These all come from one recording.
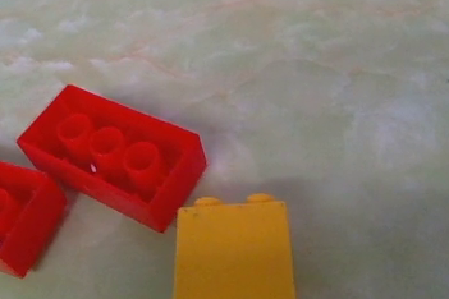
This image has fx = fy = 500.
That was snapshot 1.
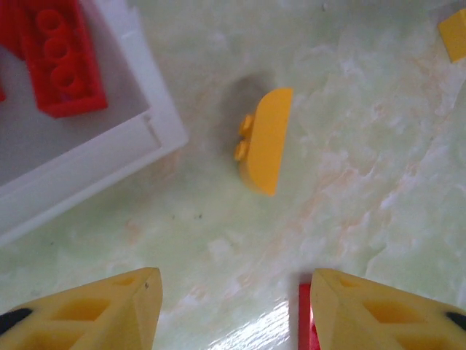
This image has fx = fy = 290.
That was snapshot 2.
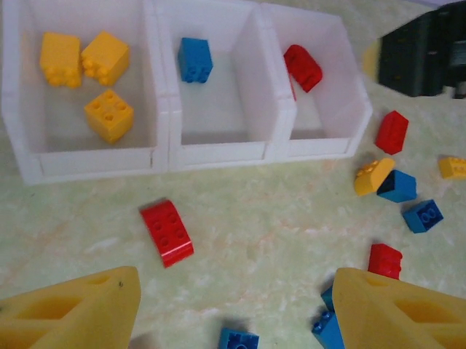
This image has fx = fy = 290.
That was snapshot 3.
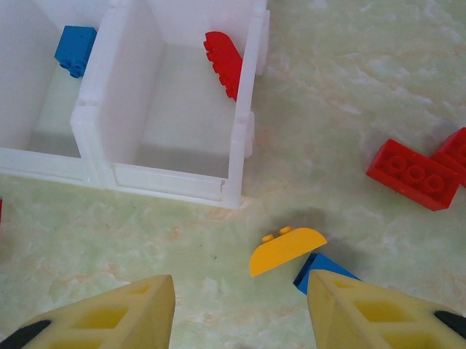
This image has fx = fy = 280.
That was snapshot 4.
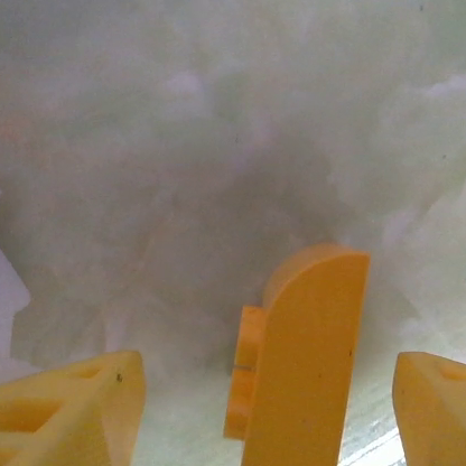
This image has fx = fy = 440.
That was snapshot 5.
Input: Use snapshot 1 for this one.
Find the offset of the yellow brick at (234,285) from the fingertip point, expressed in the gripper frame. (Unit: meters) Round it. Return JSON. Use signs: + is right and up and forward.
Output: {"right_m": 0.01, "up_m": -0.03, "forward_m": 0.03}
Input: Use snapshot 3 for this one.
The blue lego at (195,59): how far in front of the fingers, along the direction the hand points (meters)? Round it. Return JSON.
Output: {"result_m": 0.28}
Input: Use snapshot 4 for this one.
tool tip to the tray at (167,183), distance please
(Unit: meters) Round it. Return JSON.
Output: {"result_m": 0.15}
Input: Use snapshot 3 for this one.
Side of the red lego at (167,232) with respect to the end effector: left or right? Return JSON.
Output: {"result": "left"}
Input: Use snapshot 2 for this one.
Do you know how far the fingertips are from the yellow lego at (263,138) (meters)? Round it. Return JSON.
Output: {"result_m": 0.08}
